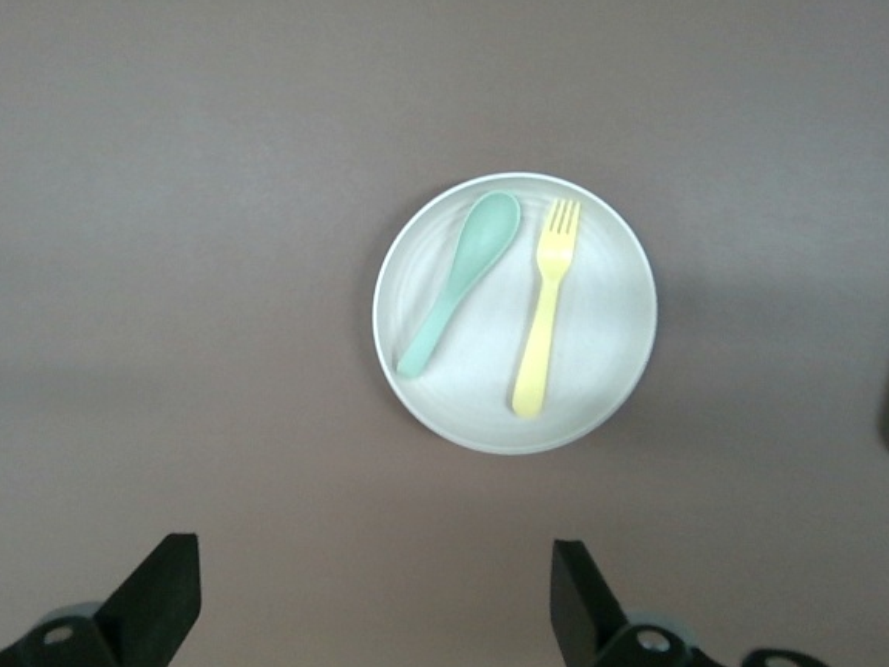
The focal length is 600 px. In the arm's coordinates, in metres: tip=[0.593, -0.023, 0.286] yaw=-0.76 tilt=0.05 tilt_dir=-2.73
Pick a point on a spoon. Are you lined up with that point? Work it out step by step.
Spoon: pixel (490, 227)
Spot straight below the gripper: (407, 379)
Gap right in the image ≈ 0.060 m
Gap up in the image ≈ 0.108 m
Image right, in the arm's axes = (cos(yaw), sin(yaw)) = (cos(-0.76), sin(-0.76)) = (0.725, -0.689)
Image up, in the arm's axes = (-sin(yaw), cos(yaw)) = (0.689, 0.725)
Move = gap right × image right + gap up × image up = 0.060 × (0.725, -0.689) + 0.108 × (0.689, 0.725) = (0.118, 0.037) m
New position = tip + move = (0.593, -0.023) + (0.118, 0.037) = (0.711, 0.014) m
Distance to move = √(0.118² + 0.037²) = 0.124 m
Lined up (within 0.02 m)? 0.124 ≥ 0.02, so no
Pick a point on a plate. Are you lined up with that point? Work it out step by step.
Plate: pixel (605, 309)
Spot straight below the gripper: (407, 379)
Gap right in the image ≈ 0.146 m
Gap up in the image ≈ 0.048 m
Image right, in the arm's axes = (cos(yaw), sin(yaw)) = (cos(-0.76), sin(-0.76)) = (0.725, -0.689)
Image up, in the arm's axes = (-sin(yaw), cos(yaw)) = (0.689, 0.725)
Move = gap right × image right + gap up × image up = 0.146 × (0.725, -0.689) + 0.048 × (0.689, 0.725) = (0.139, -0.066) m
New position = tip + move = (0.593, -0.023) + (0.139, -0.066) = (0.732, -0.089) m
Distance to move = √(0.139² + (-0.066)²) = 0.154 m
Lined up (within 0.02 m)? 0.154 ≥ 0.02, so no
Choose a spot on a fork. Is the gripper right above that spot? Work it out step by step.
Fork: pixel (554, 250)
Spot straight below the gripper: (407, 379)
Gap right in the image ≈ 0.107 m
Gap up in the image ≈ 0.092 m
Image right, in the arm's axes = (cos(yaw), sin(yaw)) = (cos(-0.76), sin(-0.76)) = (0.725, -0.689)
Image up, in the arm's axes = (-sin(yaw), cos(yaw)) = (0.689, 0.725)
Move = gap right × image right + gap up × image up = 0.107 × (0.725, -0.689) + 0.092 × (0.689, 0.725) = (0.141, -0.007) m
New position = tip + move = (0.593, -0.023) + (0.141, -0.007) = (0.734, -0.030) m
Distance to move = √(0.141² + (-0.007)²) = 0.141 m
Lined up (within 0.02 m)? 0.141 ≥ 0.02, so no
